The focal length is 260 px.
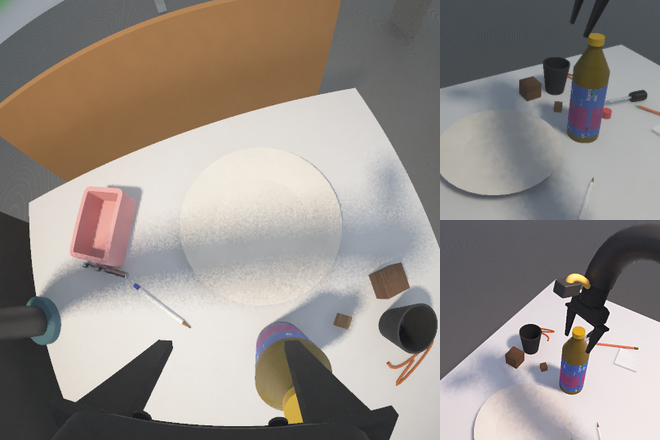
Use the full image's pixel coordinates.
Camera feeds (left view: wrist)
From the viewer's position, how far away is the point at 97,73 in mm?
394

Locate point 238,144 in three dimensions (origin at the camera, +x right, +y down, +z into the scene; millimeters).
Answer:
(30, -126, 429)

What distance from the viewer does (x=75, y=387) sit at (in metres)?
0.357

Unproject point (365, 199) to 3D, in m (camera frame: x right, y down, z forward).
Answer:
(0.232, -0.033, 0.374)

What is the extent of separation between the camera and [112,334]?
0.375 metres

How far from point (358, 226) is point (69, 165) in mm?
675

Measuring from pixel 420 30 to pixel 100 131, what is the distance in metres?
2.786

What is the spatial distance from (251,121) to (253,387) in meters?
0.430

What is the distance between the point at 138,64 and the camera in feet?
1.351

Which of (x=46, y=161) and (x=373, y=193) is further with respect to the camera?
(x=46, y=161)

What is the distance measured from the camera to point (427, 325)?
0.841 feet

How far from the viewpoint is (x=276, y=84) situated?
1.848ft

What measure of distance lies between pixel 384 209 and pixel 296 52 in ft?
1.239

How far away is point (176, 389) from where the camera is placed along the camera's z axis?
0.340 m

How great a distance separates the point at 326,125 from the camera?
16.45 inches

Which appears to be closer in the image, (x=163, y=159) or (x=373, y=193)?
(x=373, y=193)

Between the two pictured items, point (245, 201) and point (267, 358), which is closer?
point (267, 358)
